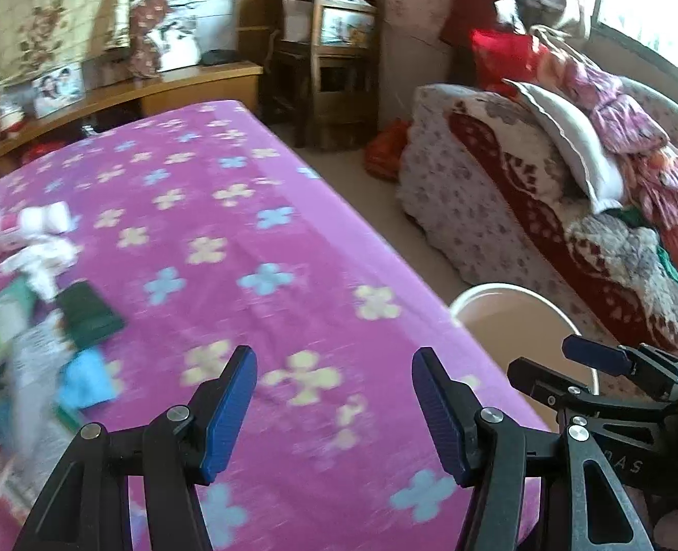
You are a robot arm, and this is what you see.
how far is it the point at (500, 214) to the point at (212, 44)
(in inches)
It's about 60.8 inches.
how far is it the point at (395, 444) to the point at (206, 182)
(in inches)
It's about 14.4 inches.
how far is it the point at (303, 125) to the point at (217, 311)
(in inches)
It's about 51.9 inches.
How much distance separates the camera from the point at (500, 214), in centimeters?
Around 70.0 centimeters.
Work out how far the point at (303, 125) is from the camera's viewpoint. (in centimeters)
134.2 centimeters from the camera.
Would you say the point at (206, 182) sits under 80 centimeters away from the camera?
Yes
